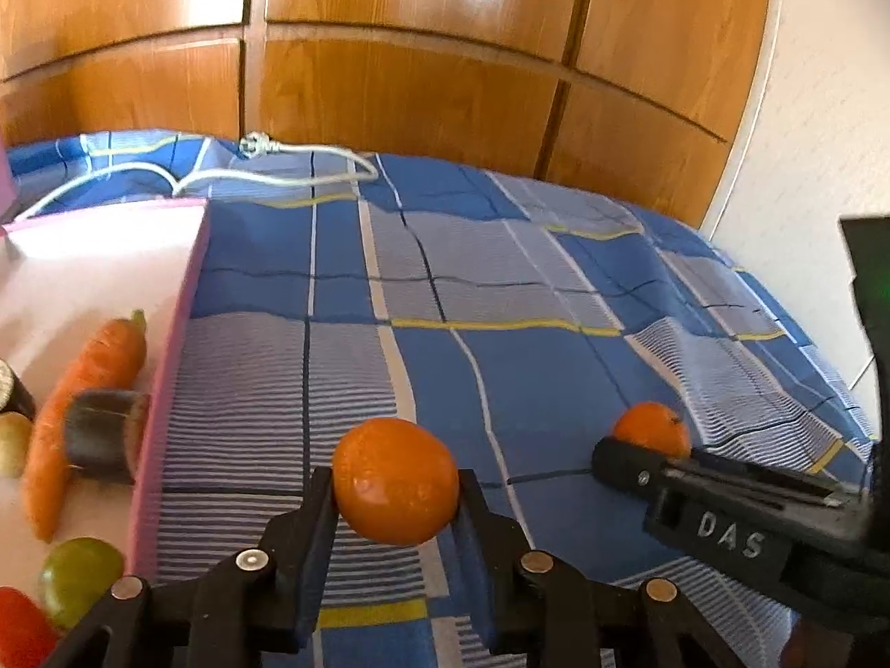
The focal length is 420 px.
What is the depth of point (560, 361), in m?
0.230
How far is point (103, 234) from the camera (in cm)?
24.5
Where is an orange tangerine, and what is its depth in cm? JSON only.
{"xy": [395, 475], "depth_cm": 10.2}
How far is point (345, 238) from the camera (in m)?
0.298
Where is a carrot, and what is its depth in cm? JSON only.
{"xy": [53, 436], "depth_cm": 11.8}
